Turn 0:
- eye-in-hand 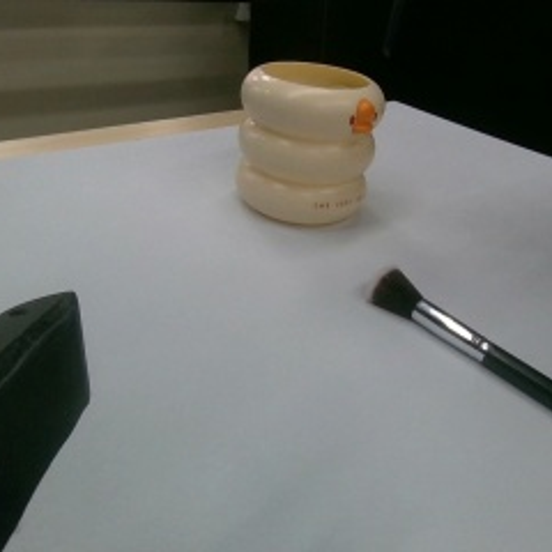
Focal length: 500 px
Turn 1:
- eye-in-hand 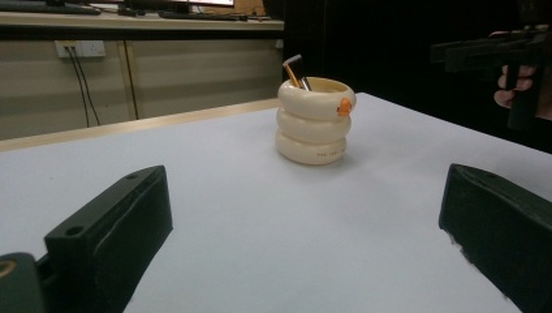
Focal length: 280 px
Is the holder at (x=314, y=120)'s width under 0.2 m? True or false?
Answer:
True
